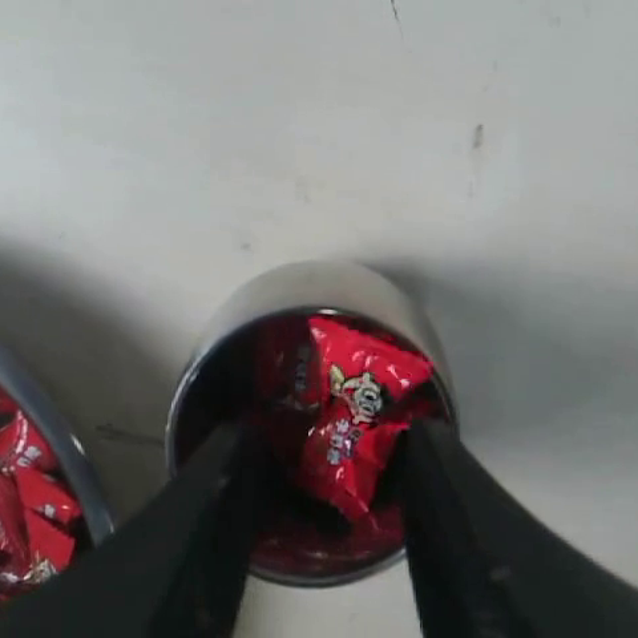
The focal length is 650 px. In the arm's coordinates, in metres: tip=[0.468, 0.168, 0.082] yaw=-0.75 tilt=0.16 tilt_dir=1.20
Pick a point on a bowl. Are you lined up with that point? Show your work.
Bowl: at (306, 548)
Going straight down, the gripper lands at: (342, 371)
Offset right in the picture ≈ -0.008 m
Offset up in the picture ≈ -0.039 m
Picture right, in the arm's axes = (cos(yaw), sin(yaw)) = (cos(-0.75), sin(-0.75)) = (0.732, -0.682)
Picture up, in the arm's axes = (-sin(yaw), cos(yaw)) = (0.682, 0.732)
Move = offset right × picture right + offset up × picture up = -0.008 × (0.732, -0.682) + (-0.039) × (0.682, 0.732) = (-0.032, -0.023) m
Goal = tip + move = (0.468, 0.168) + (-0.032, -0.023) = (0.436, 0.145) m
Distance to move = √((-0.032)² + (-0.023)²) = 0.039 m
Lined up (within 0.02 m)? 0.039 ≥ 0.02, so no
